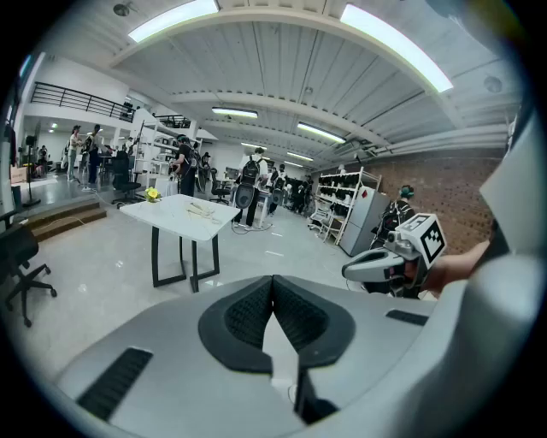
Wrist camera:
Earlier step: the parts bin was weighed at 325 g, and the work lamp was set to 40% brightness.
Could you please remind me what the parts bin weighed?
325 g
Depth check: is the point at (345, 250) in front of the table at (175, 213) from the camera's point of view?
No
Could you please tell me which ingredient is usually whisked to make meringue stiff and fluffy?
Egg whites
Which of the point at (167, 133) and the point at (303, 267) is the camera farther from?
The farther one is the point at (167, 133).
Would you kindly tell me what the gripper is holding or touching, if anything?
Nothing that can be seen
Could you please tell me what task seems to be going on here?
Unclear; possibly handheld gripper data collection
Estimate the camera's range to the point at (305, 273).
Estimated at 5.7 feet.
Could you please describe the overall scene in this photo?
This is a wide fisheye view of a bright, workshop-like room with a corrugated white ceiling, strip lights and a brick wall on the right. A white table with dark legs stands on the pale, shiny floor, and several people are standing further back near shelves and equipment. A gripper fills the foreground, and a hand with another device bearing a black-and-white marker is visible on the right.
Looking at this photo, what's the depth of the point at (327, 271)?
6.2 feet, roughly.
